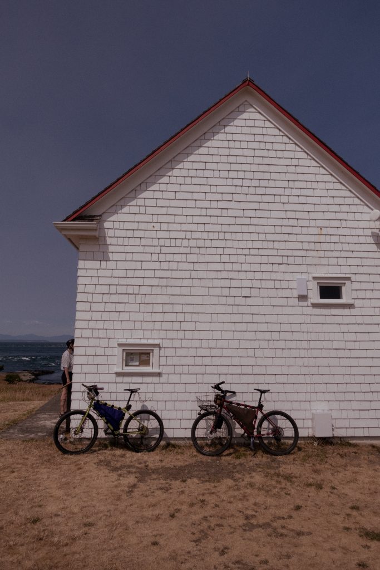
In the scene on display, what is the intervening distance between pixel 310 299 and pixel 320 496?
399 cm

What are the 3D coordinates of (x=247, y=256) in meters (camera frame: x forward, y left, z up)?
(8.45, -1.23, 0.60)

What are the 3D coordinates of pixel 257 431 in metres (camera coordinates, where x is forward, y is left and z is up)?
(7.43, -1.27, -2.74)

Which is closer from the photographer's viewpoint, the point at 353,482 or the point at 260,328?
the point at 353,482

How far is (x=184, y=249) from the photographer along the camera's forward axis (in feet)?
27.5

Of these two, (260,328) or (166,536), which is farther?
(260,328)

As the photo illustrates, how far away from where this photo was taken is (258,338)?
8.18 meters

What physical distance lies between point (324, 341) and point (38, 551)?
20.6ft

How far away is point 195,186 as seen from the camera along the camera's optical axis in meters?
8.64

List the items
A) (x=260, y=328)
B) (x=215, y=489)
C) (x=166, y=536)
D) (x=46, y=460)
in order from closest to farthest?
(x=166, y=536) → (x=215, y=489) → (x=46, y=460) → (x=260, y=328)

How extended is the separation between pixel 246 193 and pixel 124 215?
269cm

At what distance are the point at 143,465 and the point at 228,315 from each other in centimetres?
326

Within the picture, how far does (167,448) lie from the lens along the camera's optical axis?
7.55 meters

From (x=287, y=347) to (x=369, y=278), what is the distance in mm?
2343

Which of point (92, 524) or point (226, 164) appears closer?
point (92, 524)

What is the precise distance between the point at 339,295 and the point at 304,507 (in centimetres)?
468

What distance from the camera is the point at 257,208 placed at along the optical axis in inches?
340

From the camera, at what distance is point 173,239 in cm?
840

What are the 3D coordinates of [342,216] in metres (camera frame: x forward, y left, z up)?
(8.75, -3.36, 1.52)

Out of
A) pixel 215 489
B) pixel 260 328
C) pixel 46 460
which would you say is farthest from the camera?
pixel 260 328

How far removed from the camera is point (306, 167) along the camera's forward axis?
8.88 m

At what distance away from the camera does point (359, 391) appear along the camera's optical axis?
817 centimetres

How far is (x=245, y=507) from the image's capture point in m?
5.07
